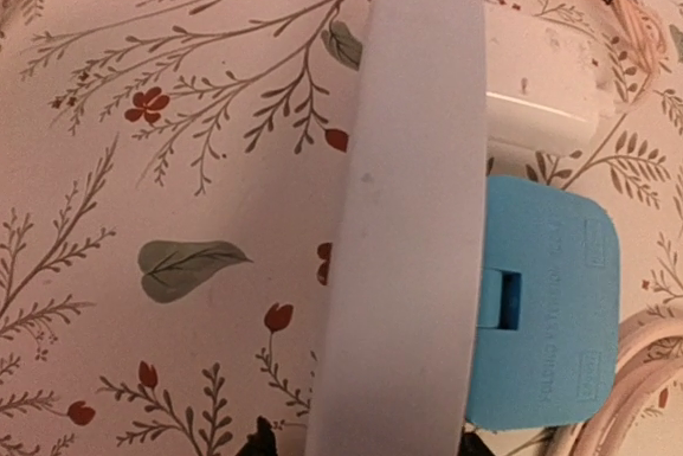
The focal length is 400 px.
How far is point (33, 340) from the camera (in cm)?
9.4
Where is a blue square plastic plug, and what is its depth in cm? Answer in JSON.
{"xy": [549, 293], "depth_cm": 9.6}
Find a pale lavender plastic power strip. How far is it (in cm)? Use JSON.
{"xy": [392, 383], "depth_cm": 6.5}
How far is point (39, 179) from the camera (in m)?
0.103
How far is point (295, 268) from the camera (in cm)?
10.9
